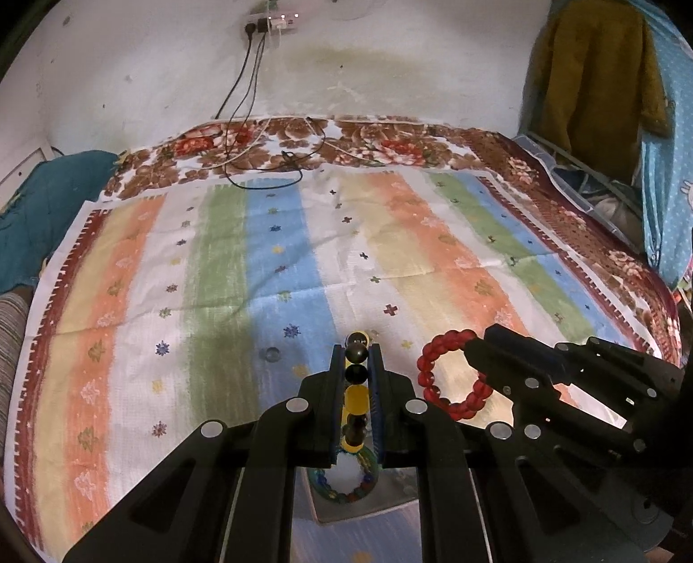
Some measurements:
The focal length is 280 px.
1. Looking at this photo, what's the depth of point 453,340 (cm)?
15.9 centimeters
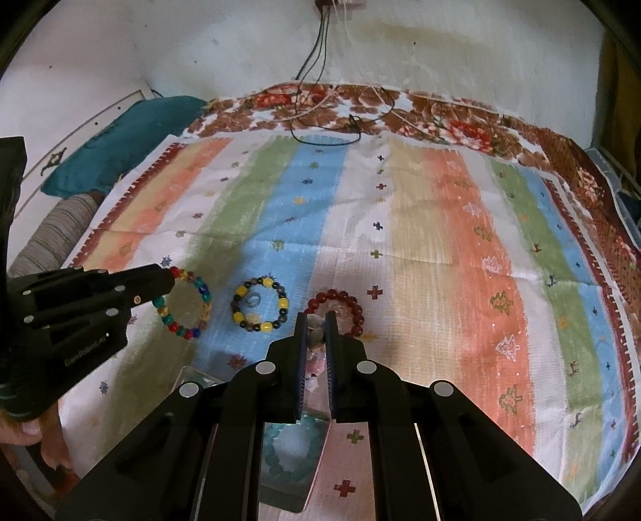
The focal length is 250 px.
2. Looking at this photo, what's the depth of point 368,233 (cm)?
36.0 centimeters
